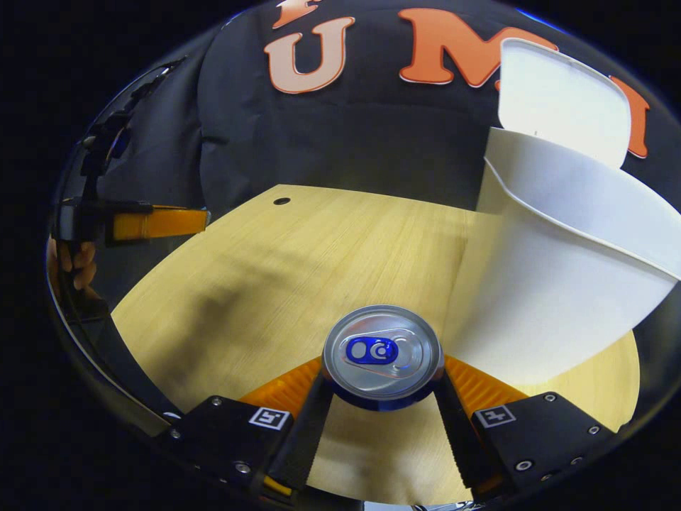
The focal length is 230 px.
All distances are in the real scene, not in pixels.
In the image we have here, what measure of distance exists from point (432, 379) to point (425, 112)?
0.547 meters

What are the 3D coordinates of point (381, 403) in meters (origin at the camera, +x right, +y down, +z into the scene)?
(0.016, 0.081, 0.086)

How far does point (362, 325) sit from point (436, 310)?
233 mm

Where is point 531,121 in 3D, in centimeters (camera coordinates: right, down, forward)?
(20.7, -18.4, 14.3)

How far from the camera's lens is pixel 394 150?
0.513 metres

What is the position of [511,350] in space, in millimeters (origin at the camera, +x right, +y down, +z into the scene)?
(153, 100, 146)

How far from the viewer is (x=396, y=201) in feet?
2.000

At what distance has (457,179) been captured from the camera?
0.492 metres

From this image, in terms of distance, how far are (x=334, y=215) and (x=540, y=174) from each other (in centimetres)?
50.8

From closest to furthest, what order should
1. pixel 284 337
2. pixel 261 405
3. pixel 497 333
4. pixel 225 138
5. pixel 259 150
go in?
1. pixel 261 405
2. pixel 497 333
3. pixel 284 337
4. pixel 225 138
5. pixel 259 150

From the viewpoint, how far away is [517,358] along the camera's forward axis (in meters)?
0.151

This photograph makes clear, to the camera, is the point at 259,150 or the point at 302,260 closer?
the point at 302,260

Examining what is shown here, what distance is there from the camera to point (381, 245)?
452 millimetres

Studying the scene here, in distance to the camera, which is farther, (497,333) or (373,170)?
(373,170)

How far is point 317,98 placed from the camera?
46.5 cm

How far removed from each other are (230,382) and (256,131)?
2.512 ft

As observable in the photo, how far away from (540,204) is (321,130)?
0.618 m

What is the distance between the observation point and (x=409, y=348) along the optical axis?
4.11 inches

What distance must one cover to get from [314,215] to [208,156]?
467 millimetres

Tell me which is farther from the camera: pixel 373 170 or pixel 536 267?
pixel 373 170

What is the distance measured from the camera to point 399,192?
0.615 metres

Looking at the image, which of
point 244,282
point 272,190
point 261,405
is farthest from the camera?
point 272,190

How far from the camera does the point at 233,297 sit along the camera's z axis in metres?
0.361
